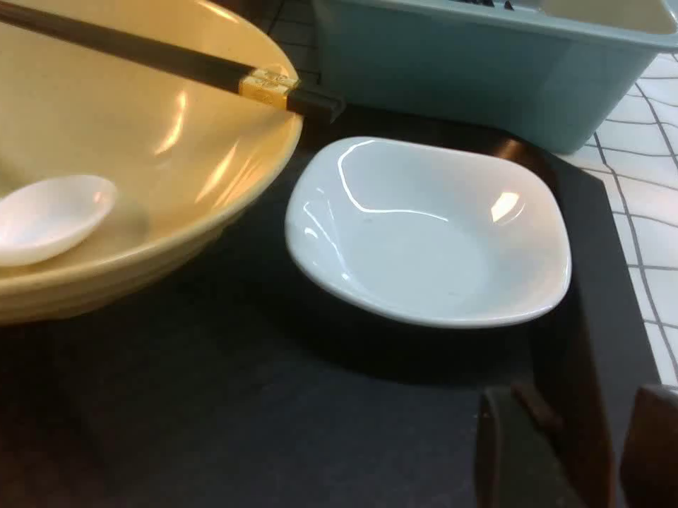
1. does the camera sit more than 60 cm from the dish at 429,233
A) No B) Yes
A
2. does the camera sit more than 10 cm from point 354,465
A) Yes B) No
A
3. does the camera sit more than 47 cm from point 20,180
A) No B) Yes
A
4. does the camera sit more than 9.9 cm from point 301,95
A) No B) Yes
B
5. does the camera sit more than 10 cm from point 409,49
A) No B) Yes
B
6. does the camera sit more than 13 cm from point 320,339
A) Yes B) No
A
